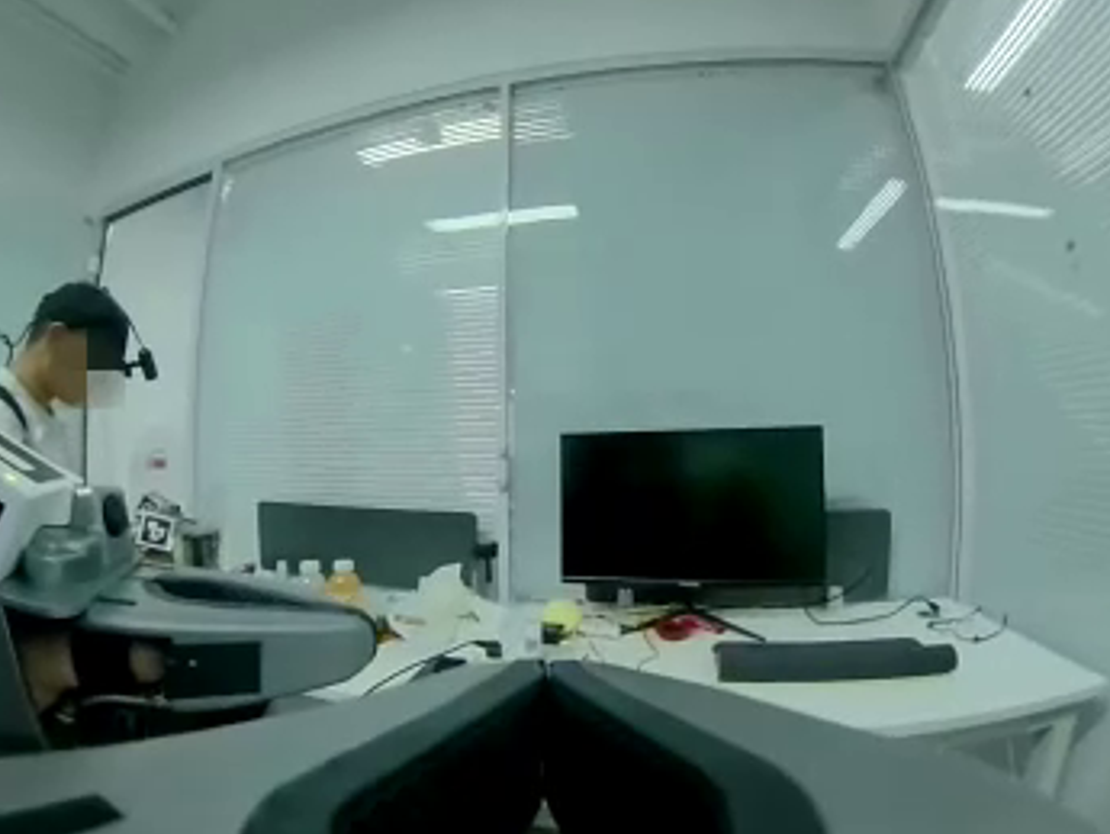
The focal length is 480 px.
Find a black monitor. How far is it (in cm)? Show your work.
Pixel: (654, 507)
Opposite edges: (563, 510), (824, 505)
Apparent size = √((824 - 563)² + (510 - 505)²) = 261 px
True size ≈ 61.6 cm
Depth = focal length × true size / apparent size = 480 × 61.6 / 261 = 113.3 cm
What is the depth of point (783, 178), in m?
1.218
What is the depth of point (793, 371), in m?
1.206
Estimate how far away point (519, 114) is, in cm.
140.0
